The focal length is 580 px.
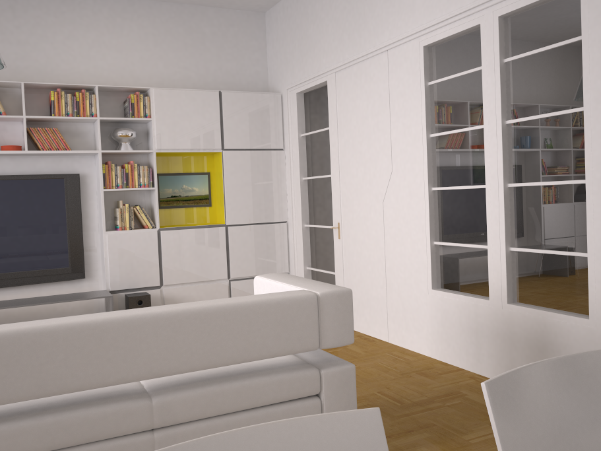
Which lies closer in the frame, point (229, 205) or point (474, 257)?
point (474, 257)

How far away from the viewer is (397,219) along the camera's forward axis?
15.8 ft

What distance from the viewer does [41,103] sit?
5.84m

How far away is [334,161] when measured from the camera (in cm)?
568

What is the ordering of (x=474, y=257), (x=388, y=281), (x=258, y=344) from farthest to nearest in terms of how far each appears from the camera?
(x=388, y=281) → (x=474, y=257) → (x=258, y=344)

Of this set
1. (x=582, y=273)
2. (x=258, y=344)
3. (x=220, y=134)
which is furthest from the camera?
(x=220, y=134)

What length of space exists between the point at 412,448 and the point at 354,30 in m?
3.66

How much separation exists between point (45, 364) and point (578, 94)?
9.85 ft

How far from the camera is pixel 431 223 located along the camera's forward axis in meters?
4.46

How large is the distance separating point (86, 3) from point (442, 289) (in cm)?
464

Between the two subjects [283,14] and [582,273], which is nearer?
[582,273]

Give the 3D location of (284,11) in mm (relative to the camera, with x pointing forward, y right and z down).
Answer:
(6491, -177, -2385)

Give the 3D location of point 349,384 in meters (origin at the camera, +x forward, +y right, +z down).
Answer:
(2.70, 0.23, 0.73)

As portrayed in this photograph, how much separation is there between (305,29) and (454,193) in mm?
2793

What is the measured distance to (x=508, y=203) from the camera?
3784 mm

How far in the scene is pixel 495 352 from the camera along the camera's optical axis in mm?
3914

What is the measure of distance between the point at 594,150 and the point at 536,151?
429 millimetres

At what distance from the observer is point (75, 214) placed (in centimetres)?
593

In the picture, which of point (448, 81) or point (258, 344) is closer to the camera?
point (258, 344)

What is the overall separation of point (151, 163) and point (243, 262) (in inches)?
57.5

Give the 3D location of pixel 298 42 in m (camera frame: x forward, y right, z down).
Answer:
(6.23, -0.02, -1.96)

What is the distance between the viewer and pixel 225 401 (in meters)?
2.44

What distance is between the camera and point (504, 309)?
3.82 meters
